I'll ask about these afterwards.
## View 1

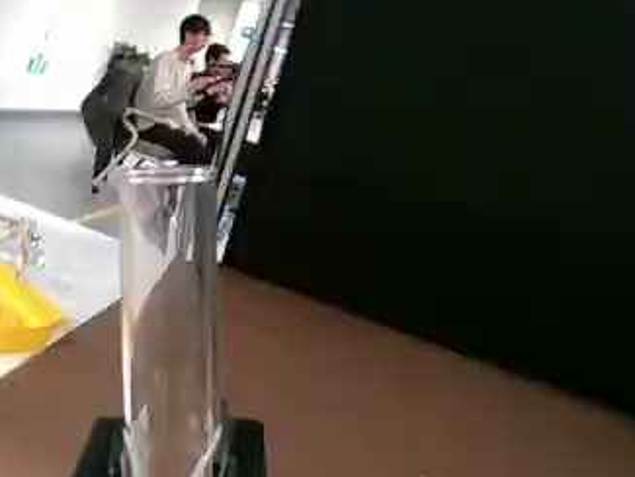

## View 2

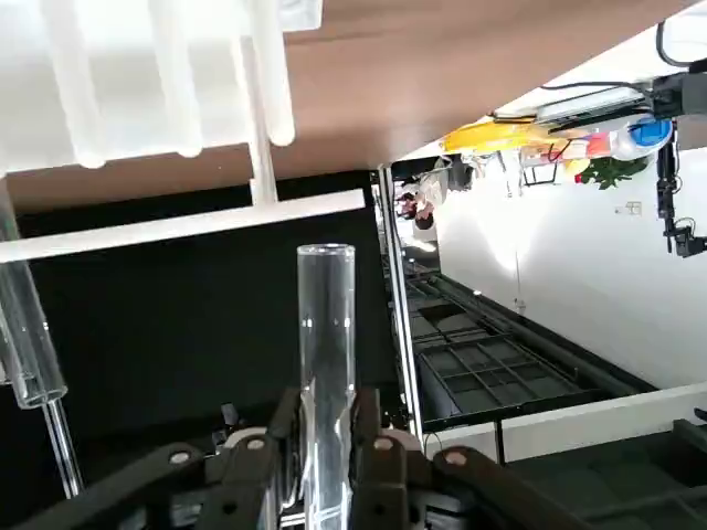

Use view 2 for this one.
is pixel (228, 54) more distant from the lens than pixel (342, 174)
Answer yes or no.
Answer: no
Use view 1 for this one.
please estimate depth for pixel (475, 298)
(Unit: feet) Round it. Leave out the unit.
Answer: 4
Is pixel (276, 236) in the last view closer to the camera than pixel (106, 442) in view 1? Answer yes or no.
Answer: no
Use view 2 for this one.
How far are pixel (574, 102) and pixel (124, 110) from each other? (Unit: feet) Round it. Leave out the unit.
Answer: 2
